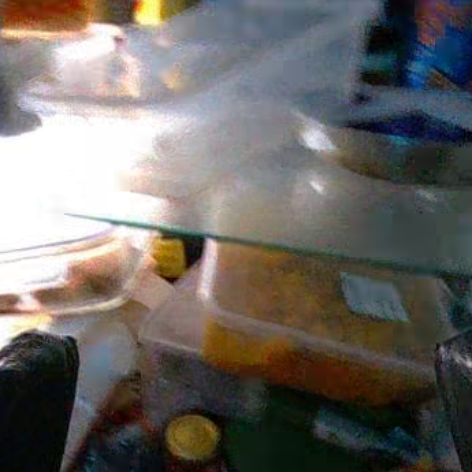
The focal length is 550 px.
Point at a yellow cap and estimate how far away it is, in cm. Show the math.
Pixel: (192, 435)
Endpoints: (166, 437), (219, 437)
Span in the image = 219 - 166 = 53 px
True span: about 3.5 cm
Depth = focal length * true span / span in the image = 550 * 3.5 / 53 = 36.3 cm
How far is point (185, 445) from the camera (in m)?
0.361
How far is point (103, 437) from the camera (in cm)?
37.8
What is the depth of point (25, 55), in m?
0.295
